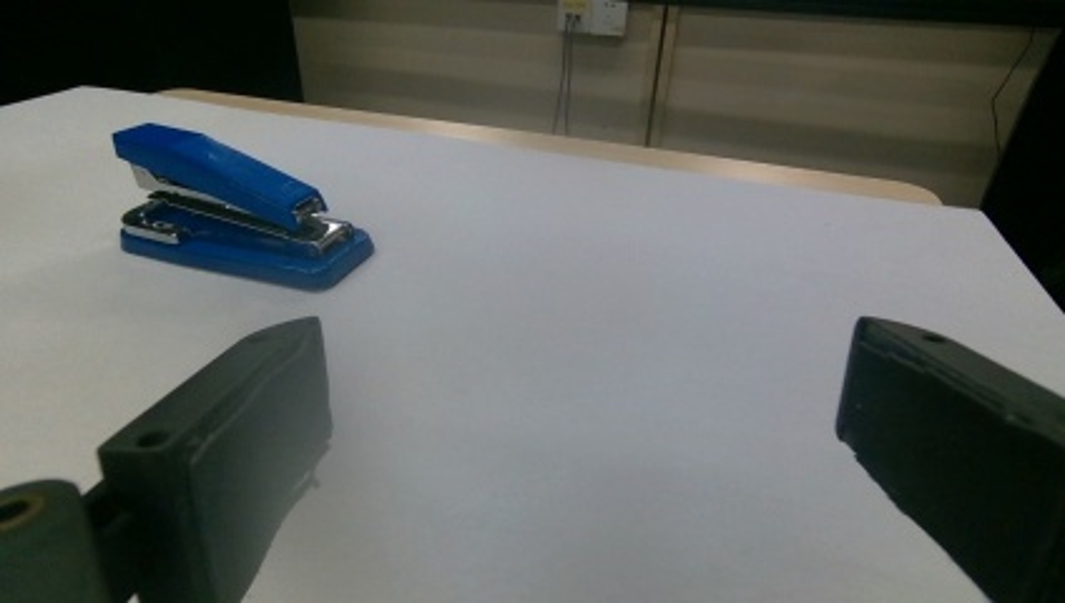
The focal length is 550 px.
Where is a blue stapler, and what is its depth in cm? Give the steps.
Position in the image: (232, 219)
Opposite edges: (149, 190), (368, 234)
Size in the image = sqrt((368 - 149)^2 + (234 - 190)^2) = 223 px
True size ≈ 12.0 cm
Distance = focal length * true size / size in the image = 550 * 12.0 / 223 = 29.6 cm
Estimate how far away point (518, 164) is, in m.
0.40
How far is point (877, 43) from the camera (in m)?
1.24
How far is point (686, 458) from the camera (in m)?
0.18
